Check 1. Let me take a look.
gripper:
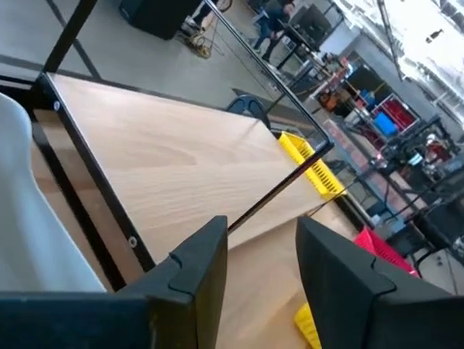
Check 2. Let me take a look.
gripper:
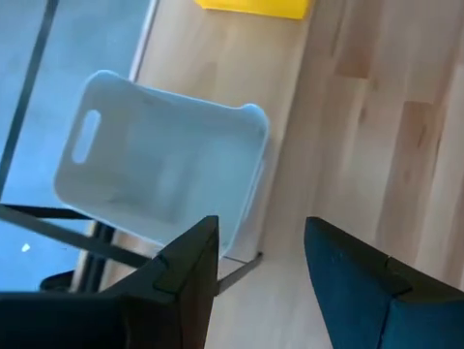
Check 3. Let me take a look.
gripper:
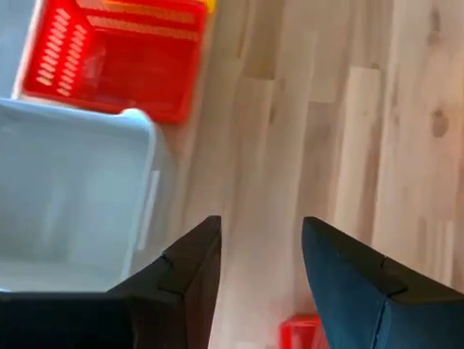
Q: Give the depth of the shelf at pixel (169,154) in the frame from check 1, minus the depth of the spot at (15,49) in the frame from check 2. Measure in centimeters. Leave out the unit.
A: -137.9
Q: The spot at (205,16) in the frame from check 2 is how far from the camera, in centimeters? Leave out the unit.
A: 39.2
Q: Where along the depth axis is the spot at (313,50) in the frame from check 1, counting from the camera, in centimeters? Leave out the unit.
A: 453.9
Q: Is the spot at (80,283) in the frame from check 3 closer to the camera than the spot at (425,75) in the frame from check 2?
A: yes
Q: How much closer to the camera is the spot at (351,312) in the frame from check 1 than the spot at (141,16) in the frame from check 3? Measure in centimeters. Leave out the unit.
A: 25.4
